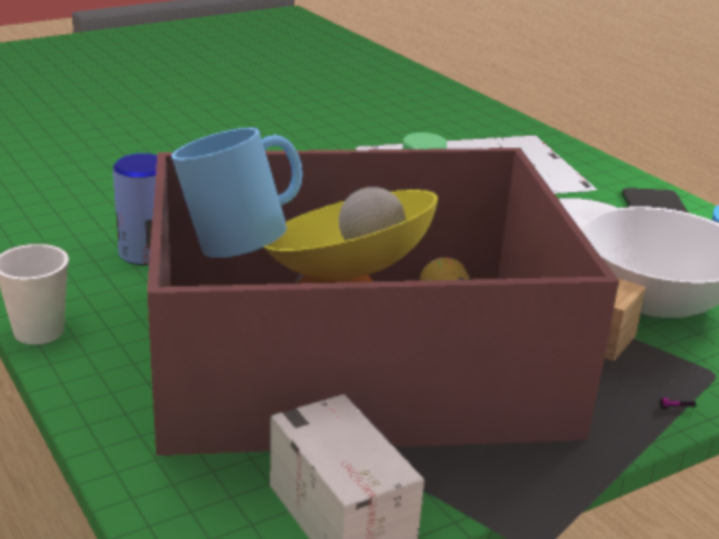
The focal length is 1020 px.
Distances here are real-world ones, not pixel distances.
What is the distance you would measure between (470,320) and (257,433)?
0.21 metres

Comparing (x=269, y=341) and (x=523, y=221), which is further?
(x=523, y=221)

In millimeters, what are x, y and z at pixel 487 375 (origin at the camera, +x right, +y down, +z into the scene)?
(113, 95, 920)

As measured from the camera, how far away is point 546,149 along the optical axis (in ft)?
5.26

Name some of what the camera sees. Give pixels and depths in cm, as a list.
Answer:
- bowl (672, 256): 125.4 cm
- ball (369, 213): 98.5 cm
- box (344, 485): 78.0 cm

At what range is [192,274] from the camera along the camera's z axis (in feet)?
3.80

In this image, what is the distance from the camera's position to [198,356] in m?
0.87

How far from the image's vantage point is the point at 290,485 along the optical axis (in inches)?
33.29

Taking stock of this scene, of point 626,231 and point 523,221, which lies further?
point 626,231

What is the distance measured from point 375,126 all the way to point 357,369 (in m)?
0.82

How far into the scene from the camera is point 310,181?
1.12 metres

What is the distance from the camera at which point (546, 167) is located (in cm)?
154.1

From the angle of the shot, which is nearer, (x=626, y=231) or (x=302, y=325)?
(x=302, y=325)

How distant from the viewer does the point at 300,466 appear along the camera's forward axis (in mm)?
818

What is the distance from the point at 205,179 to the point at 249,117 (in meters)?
0.74

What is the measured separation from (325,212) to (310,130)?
1.890ft

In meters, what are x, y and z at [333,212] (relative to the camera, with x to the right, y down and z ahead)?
(-0.028, -0.061, 1.083)

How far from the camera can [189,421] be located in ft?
2.95
